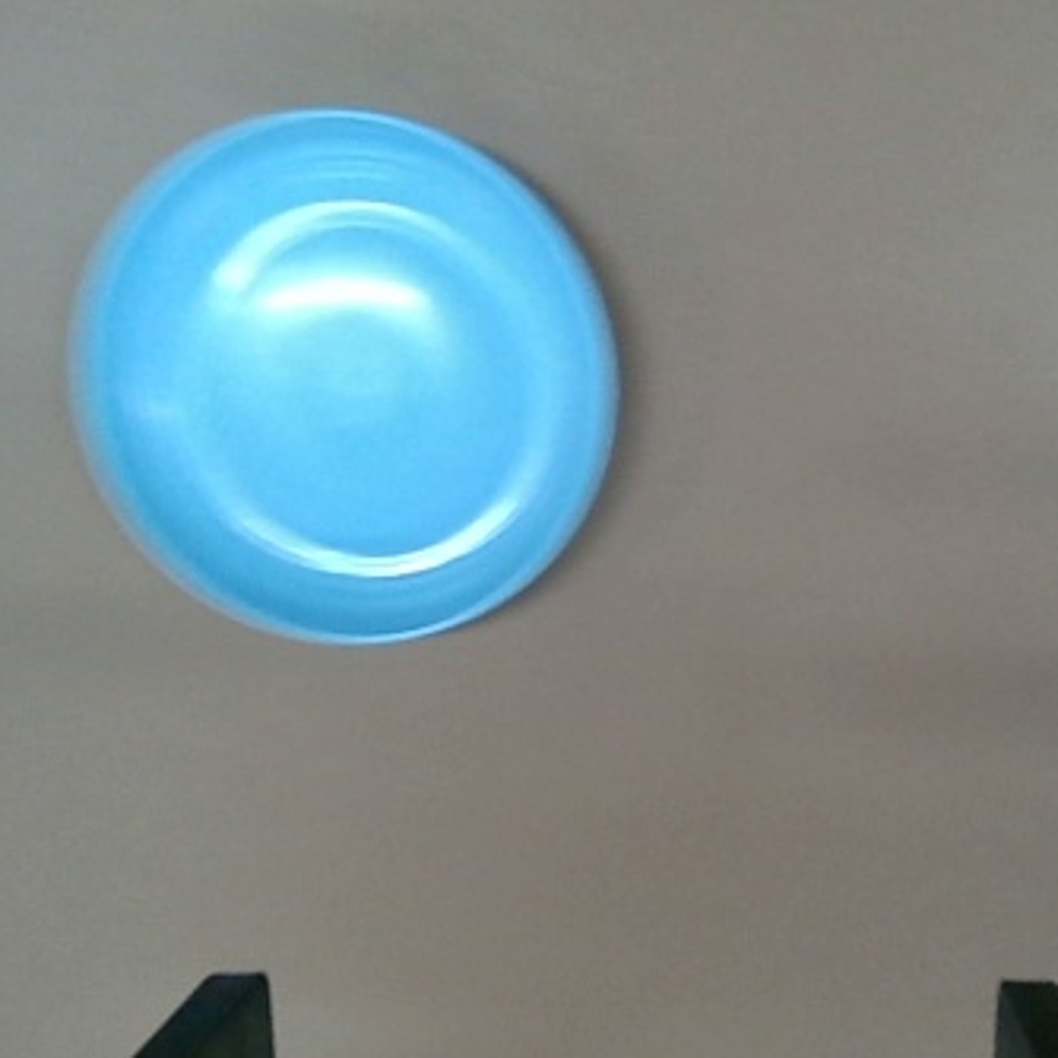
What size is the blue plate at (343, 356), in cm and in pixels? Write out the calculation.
True size: about 20.3 cm
Edges: (74, 376), (616, 376)
Size in the image = 616 - 74 = 542 px
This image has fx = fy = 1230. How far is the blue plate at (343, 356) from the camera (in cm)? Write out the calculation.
Depth = focal length * true size / size in the image = 1230 * 20.3 / 542 = 46.1 cm
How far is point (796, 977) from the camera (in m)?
0.540
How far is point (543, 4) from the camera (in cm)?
45.5
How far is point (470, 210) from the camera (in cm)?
45.9
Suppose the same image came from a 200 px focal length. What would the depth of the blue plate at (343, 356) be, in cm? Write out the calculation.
Depth = focal length * true size / size in the image = 200 * 20.3 / 542 = 7.5 cm
